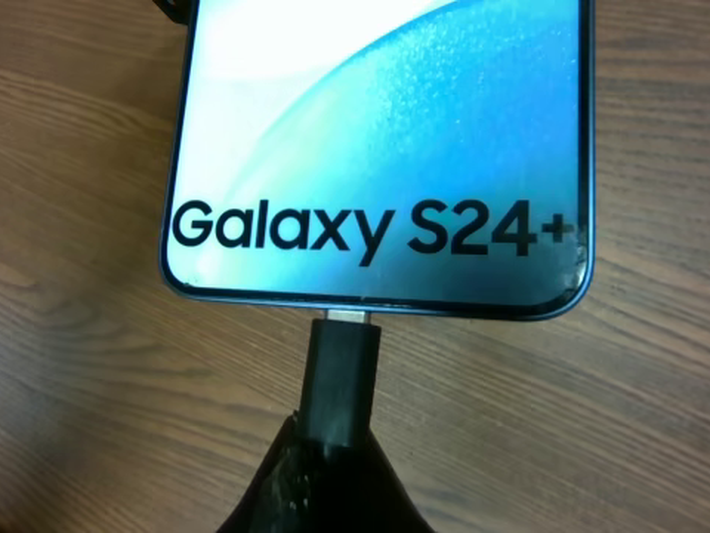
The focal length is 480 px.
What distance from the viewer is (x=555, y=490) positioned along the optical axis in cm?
26.3

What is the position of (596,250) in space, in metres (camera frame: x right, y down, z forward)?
(0.134, -0.009, 0.271)

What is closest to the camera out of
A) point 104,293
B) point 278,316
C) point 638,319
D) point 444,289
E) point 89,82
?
point 444,289

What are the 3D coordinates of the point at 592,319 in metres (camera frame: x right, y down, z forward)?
(0.130, 0.029, 0.268)

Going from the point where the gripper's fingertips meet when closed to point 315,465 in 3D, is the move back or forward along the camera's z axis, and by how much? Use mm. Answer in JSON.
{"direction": "back", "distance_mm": 25}

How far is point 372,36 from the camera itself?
8.7cm

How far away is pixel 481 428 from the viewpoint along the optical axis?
0.911ft

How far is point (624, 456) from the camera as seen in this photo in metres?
0.256

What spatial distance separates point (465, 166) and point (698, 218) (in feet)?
0.797

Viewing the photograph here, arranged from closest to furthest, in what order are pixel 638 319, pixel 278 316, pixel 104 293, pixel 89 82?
pixel 638 319 < pixel 278 316 < pixel 104 293 < pixel 89 82

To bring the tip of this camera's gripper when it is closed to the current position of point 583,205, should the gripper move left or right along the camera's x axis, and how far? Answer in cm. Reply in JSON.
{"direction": "right", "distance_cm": 4.0}

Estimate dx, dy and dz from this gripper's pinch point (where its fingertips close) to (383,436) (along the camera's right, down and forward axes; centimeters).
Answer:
(2.1, 6.8, 19.8)

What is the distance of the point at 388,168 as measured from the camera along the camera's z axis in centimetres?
8.4

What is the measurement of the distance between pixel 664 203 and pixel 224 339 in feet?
0.920

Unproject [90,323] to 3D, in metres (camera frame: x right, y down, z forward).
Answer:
(-0.206, 0.044, 0.365)

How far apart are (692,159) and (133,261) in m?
0.368

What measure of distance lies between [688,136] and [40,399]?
1.570 feet

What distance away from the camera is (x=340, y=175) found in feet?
0.279

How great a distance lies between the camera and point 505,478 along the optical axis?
0.890 ft

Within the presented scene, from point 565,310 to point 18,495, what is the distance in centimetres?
45.3

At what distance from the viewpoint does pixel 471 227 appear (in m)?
0.079

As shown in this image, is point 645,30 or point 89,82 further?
point 89,82

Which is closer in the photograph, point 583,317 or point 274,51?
point 274,51

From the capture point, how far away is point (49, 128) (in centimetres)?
40.2

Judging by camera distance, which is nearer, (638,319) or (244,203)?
(244,203)

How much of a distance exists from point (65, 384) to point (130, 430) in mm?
72

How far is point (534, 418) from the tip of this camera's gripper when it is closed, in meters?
0.210
